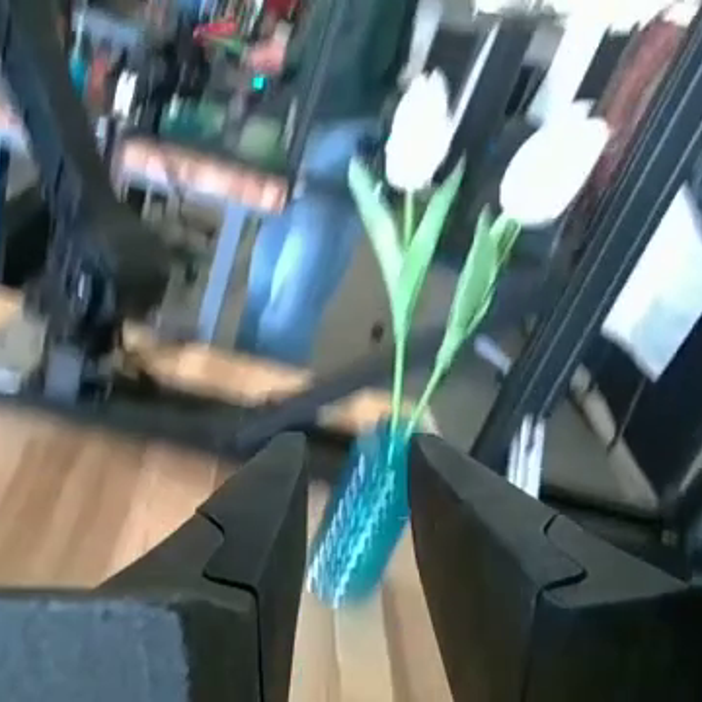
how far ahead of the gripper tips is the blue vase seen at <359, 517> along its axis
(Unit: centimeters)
25.4

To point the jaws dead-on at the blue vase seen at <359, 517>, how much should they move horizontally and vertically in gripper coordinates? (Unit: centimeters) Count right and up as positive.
(2.3, -18.3)

